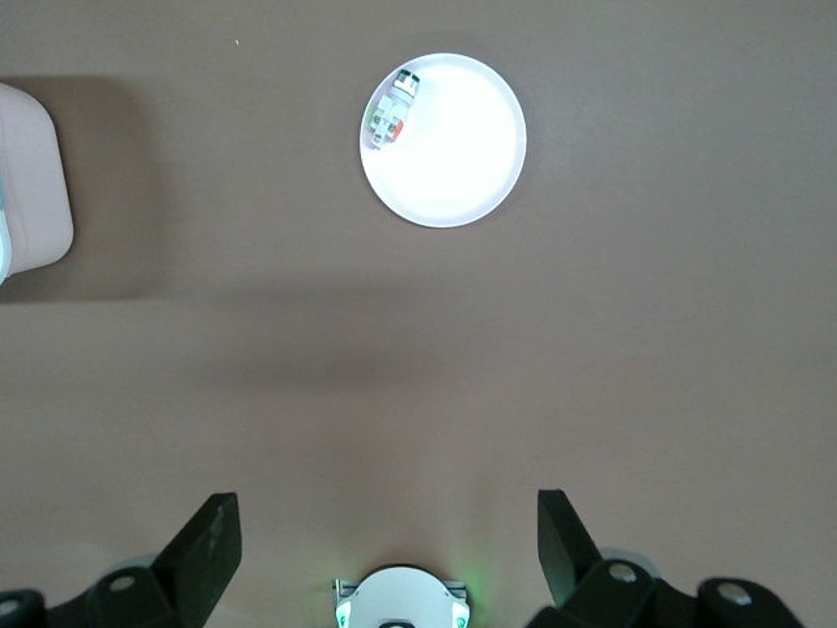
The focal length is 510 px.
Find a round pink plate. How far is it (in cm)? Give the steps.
Position in the image: (451, 183)
Opposite edges: (382, 201), (503, 80)
Span in pixels = √((503 - 382)² + (201 - 80)²) = 171 px
True span ≈ 18.5 cm
Distance = focal length · true span / span in pixels = 510 · 18.5 / 171 = 55.2 cm
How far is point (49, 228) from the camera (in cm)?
54.7
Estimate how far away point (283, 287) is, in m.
0.61
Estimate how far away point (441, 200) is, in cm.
58.4
